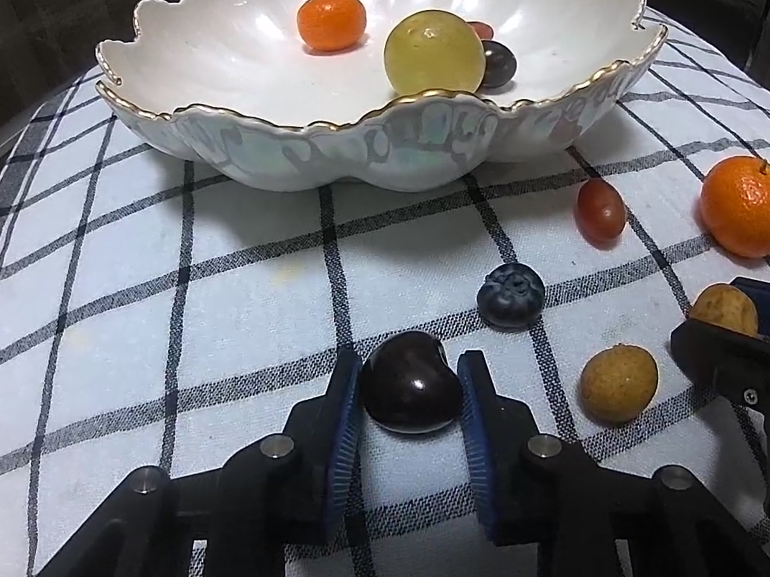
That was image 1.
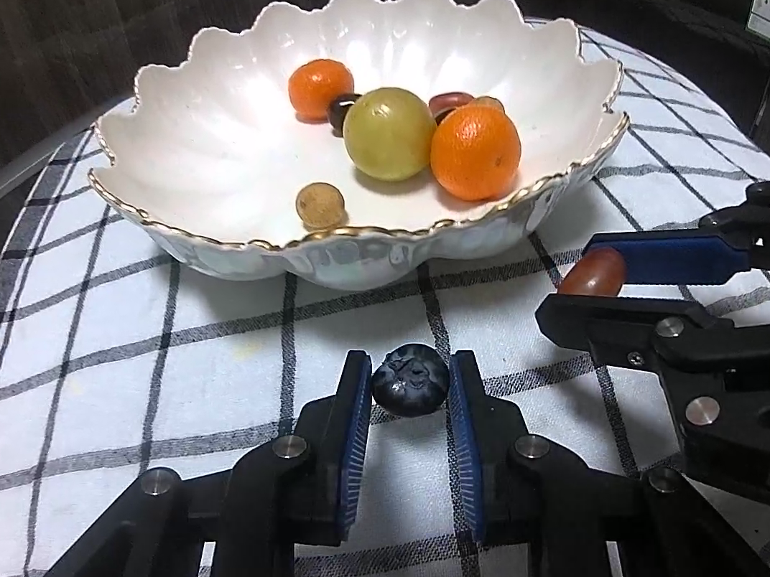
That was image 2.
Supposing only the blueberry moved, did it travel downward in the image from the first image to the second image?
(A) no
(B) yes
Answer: (B)
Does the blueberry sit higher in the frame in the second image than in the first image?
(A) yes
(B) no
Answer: (B)
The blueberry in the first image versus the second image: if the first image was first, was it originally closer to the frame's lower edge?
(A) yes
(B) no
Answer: (B)
